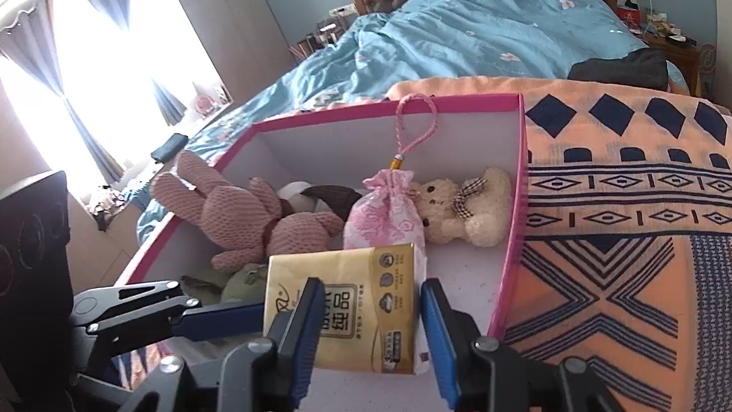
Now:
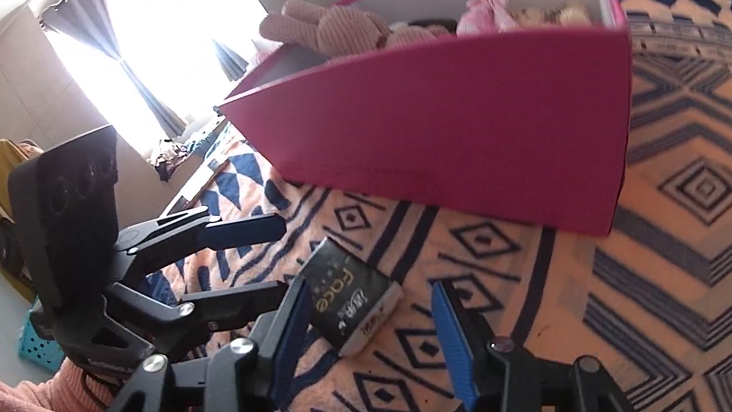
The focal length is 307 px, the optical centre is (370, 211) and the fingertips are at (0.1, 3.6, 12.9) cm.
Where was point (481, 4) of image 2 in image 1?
[378, 190]
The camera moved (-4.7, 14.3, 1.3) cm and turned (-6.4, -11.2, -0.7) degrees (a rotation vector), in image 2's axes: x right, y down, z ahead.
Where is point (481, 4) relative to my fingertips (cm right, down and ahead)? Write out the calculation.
Match in image 1: (378, 190)
Lens distortion: too large to triangulate
Estimated depth ≈ 21.6 cm
Right of the camera ≈ 10.0 cm
Down from the camera ≈ -18.6 cm
From the fingertips = (right, down, depth) − fingertips = (10.0, -18.6, 21.6) − (0.1, 3.6, 12.9) = (9.9, -22.2, 8.7) cm
Between the fingers? no
